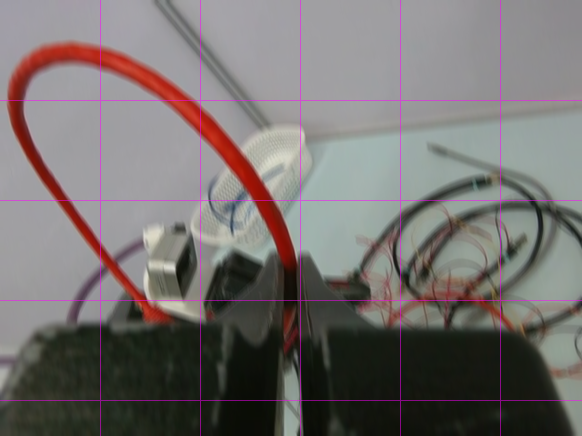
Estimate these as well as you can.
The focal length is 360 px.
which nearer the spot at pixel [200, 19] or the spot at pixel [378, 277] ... the spot at pixel [378, 277]
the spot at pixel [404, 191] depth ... 68.6 centimeters
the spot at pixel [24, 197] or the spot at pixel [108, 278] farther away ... the spot at pixel [108, 278]
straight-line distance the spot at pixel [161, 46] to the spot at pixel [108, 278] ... 55.1 centimeters
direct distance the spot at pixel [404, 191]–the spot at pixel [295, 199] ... 27.5 centimeters
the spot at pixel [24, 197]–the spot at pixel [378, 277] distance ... 67.3 centimeters
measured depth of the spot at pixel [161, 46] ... 82.9 centimeters
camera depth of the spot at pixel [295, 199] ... 86.5 centimeters
